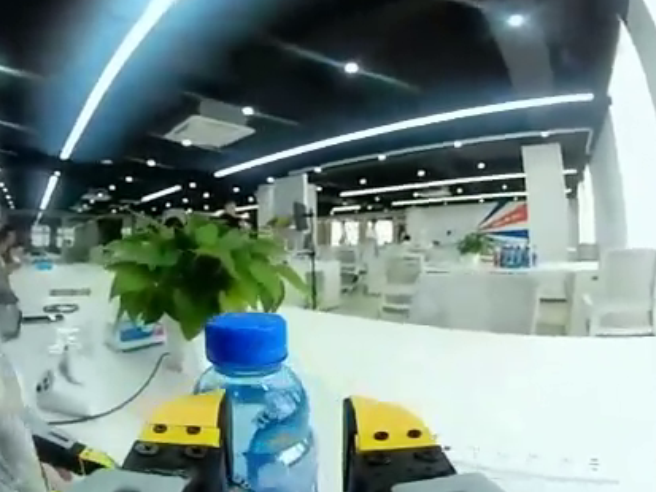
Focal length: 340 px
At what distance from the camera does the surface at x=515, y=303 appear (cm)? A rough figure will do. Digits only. 94
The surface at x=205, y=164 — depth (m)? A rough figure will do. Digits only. 4.82
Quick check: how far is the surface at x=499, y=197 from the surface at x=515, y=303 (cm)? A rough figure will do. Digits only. 449
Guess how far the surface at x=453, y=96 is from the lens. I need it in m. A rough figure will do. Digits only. 3.35
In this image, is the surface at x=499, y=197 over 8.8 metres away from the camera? no
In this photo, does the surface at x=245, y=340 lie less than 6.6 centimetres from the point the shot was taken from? no
